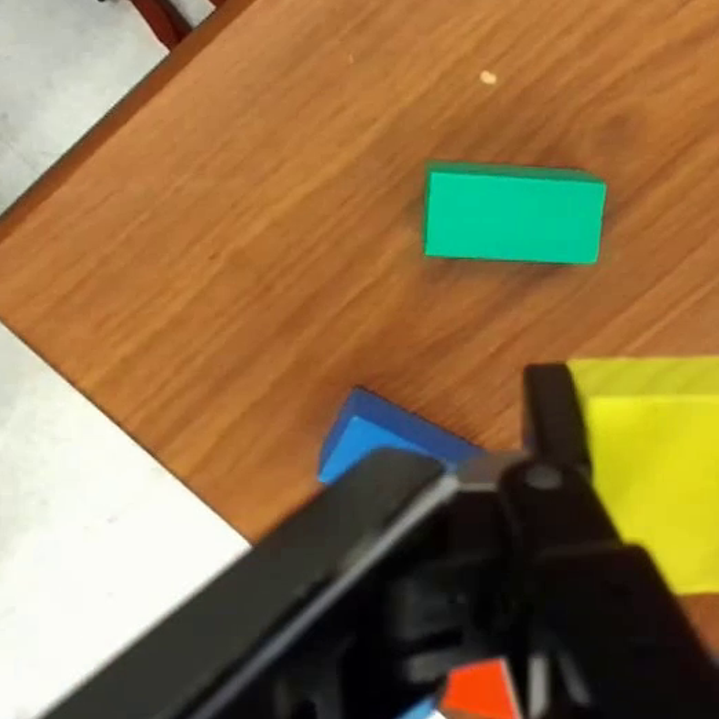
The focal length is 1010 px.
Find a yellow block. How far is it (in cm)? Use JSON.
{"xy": [682, 415], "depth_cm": 14.6}
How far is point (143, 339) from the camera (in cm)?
37.0
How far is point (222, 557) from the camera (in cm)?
118.3
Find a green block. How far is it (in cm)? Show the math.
Pixel: (510, 211)
Edges: (426, 208), (601, 218)
Size in pixels = sqrt((601 - 426)^2 + (218 - 208)^2) = 175 px
Physical size ≈ 5.9 cm
Depth = focal length * physical size / size in pixels = 1010 * 5.9 / 175 = 34.1 cm
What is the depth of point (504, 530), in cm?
12.2
